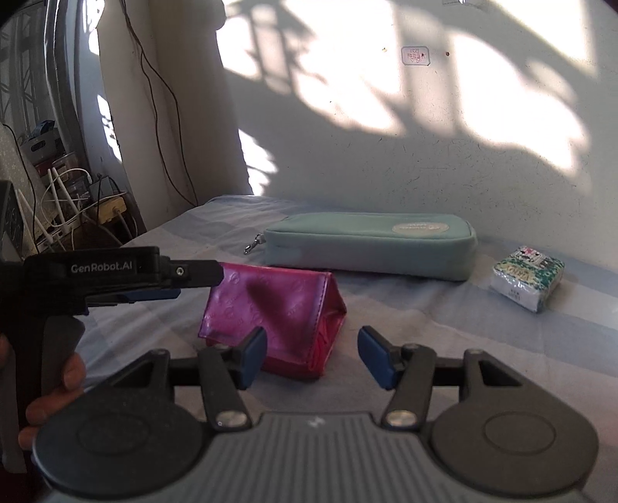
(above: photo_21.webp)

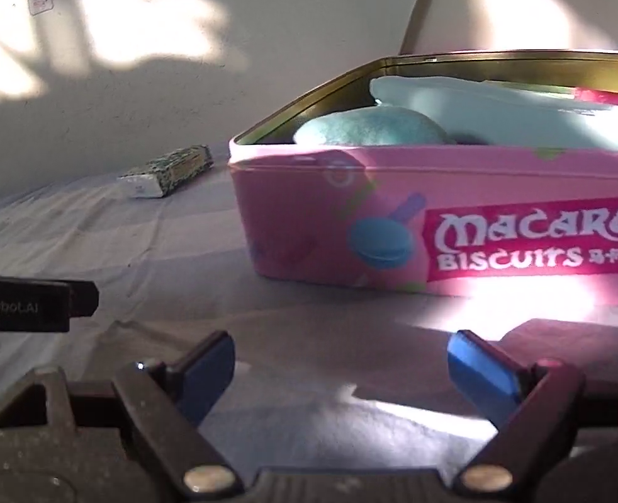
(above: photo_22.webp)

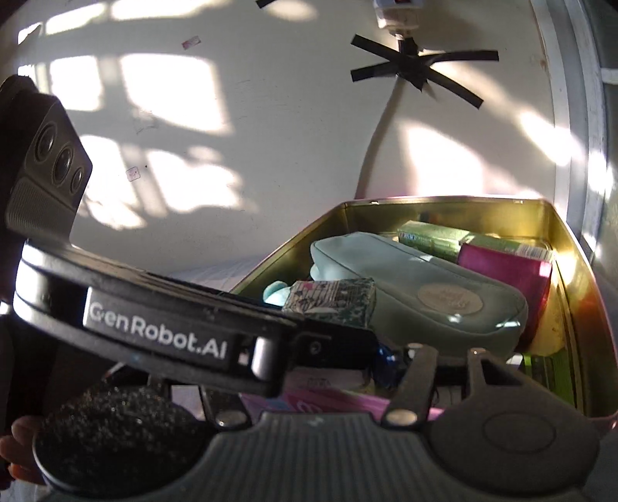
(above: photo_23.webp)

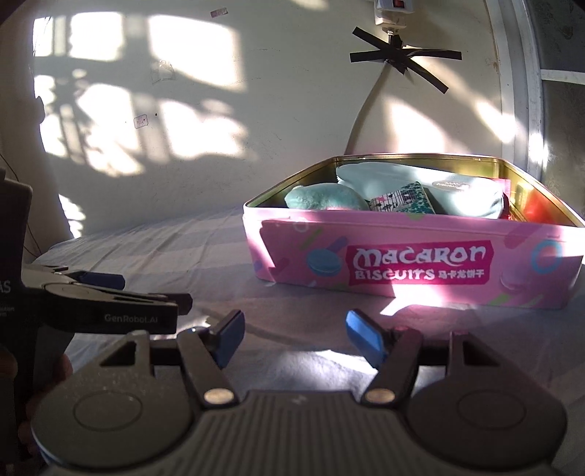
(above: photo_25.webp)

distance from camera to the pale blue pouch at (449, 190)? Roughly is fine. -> Maybe 24 centimeters.
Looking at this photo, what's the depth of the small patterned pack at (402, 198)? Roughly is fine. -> Looks like 24 centimeters.
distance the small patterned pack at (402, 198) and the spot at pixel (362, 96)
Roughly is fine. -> Close to 29 centimeters.
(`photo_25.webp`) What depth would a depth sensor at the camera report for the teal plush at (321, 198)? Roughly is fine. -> That's 23 centimeters.
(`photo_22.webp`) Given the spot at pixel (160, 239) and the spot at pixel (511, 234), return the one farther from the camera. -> The spot at pixel (160, 239) is further away.
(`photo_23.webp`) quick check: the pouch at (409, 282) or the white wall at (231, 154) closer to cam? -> The nearer one is the pouch.
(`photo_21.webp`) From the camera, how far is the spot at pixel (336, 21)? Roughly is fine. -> I'd say 27 centimeters.
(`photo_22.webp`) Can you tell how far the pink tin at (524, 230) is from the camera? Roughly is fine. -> 17 centimeters, roughly.
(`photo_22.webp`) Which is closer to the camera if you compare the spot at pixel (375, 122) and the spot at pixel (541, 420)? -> The spot at pixel (541, 420) is closer.
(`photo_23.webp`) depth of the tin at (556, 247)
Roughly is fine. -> Estimated at 24 centimeters.
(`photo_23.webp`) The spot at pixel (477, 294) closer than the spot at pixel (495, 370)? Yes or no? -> no
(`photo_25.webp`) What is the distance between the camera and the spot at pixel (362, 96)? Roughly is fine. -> It's roughly 42 centimeters from the lens.
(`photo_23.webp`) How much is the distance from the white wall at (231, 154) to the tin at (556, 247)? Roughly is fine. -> Around 46 centimeters, point to point.
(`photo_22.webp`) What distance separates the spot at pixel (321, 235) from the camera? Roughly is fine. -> It's roughly 21 centimeters from the lens.
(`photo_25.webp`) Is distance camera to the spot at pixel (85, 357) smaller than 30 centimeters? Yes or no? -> yes
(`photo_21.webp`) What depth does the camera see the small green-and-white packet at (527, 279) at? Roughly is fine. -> 19 centimeters or so.
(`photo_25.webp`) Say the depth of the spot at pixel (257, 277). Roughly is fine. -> It's roughly 26 centimeters from the lens.
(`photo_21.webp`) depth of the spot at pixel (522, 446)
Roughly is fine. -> The spot at pixel (522, 446) sits about 4 centimeters away.
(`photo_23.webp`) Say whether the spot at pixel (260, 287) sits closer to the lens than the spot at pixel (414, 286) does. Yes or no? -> no
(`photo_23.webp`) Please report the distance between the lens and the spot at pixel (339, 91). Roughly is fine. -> Estimated at 35 centimeters.
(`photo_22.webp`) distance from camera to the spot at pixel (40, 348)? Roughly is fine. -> The spot at pixel (40, 348) sits about 22 centimeters away.
